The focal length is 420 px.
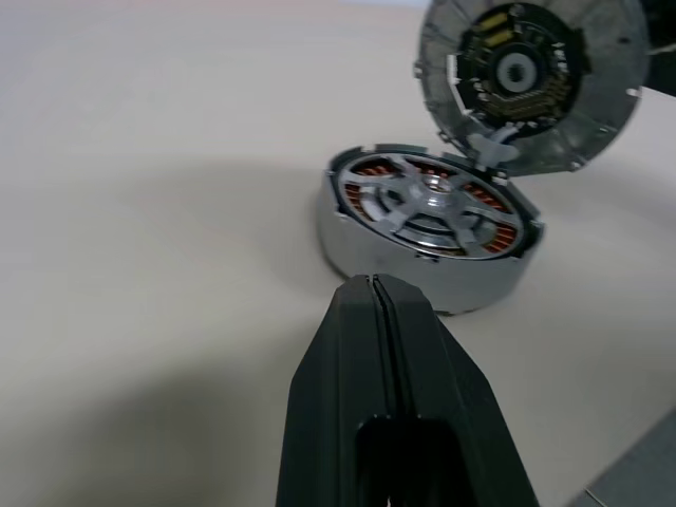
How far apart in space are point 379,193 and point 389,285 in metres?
0.086

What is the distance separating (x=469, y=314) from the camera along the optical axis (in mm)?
162

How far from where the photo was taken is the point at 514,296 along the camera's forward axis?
175mm

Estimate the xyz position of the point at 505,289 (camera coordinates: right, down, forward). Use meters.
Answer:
(0.064, 0.013, 0.158)

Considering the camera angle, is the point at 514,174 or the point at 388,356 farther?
the point at 514,174

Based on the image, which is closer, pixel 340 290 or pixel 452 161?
pixel 340 290

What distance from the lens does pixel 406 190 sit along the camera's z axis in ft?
0.554

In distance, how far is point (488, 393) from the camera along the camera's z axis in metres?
0.064

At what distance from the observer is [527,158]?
16.3cm

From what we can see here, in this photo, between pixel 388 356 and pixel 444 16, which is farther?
pixel 444 16

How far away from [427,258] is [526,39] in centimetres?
8.3

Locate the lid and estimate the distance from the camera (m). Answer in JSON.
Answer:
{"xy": [528, 79], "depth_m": 0.148}

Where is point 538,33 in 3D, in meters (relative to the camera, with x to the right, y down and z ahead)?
(0.069, -0.076, 0.140)

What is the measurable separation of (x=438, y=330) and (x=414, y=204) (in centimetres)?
9.8

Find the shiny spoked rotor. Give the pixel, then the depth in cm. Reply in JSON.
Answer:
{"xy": [435, 202], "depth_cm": 16.5}

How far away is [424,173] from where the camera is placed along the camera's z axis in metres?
0.185

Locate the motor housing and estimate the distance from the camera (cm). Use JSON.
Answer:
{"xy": [423, 265], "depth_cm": 14.3}

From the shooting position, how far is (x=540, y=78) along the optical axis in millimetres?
147

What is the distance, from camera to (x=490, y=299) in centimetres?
15.7
